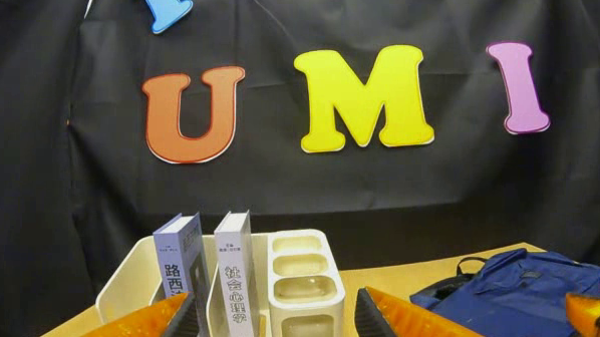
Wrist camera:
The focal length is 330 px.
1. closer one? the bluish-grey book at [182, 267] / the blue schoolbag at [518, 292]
the bluish-grey book
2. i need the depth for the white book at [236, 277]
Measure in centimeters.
about 36.4 cm
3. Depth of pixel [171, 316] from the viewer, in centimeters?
about 11.4 cm
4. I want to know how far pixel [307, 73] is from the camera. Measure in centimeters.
about 79.6 cm
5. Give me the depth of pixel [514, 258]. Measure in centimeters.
about 51.9 cm
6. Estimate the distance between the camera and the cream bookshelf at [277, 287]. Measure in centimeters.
about 40.3 cm
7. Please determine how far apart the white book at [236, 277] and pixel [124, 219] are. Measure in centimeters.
about 63.3 cm
